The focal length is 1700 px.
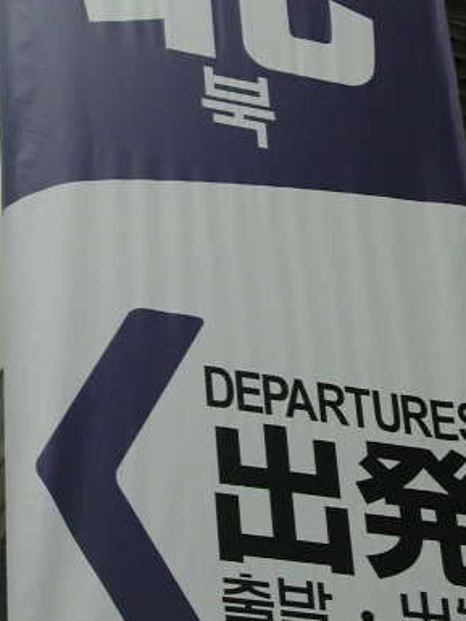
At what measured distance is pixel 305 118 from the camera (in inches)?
173

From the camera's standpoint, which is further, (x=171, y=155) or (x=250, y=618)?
(x=171, y=155)

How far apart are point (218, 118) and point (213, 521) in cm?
114

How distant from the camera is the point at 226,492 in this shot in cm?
366

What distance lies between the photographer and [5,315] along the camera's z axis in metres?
3.89

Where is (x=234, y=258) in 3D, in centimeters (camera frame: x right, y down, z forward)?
(0, -12, 406)

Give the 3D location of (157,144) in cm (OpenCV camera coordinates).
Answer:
(-19, -41, 418)

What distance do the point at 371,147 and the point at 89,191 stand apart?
0.81m

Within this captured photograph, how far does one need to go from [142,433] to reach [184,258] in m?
0.51

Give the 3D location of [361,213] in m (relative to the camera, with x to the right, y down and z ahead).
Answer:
(0.32, -0.24, 4.27)

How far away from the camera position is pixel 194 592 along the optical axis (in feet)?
11.6

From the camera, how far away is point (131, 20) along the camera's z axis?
4369mm

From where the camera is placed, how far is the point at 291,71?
4.48m

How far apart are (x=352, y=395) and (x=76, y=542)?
2.50ft

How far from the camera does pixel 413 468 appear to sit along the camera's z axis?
3851mm

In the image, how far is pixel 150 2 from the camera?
4433 millimetres

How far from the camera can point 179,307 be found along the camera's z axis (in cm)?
390

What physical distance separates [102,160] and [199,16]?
605 mm

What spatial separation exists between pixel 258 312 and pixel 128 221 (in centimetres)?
38

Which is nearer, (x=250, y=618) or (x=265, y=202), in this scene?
(x=250, y=618)
